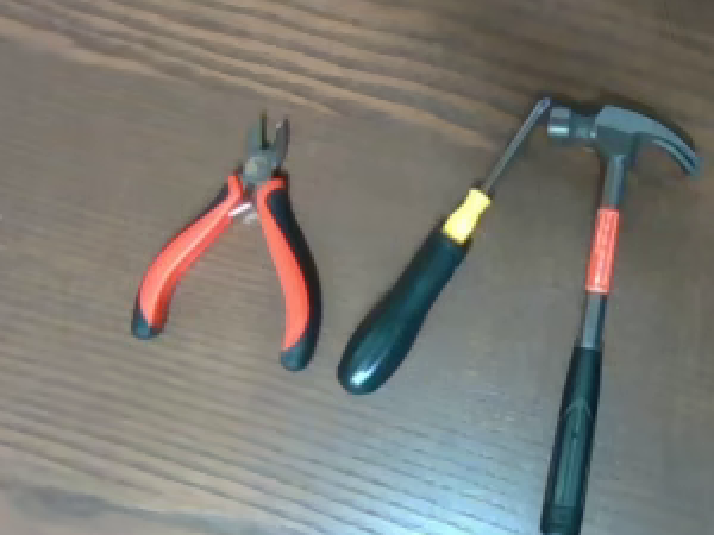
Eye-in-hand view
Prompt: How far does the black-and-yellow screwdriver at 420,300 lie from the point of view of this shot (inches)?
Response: about 12.9 in

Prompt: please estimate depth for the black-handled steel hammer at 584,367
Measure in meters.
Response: about 0.312 m

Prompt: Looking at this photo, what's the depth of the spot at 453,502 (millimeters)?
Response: about 326 mm

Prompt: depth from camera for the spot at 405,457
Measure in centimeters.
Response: about 33.3 cm

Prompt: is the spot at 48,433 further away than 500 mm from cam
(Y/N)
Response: N

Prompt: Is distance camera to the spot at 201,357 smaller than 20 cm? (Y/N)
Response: N

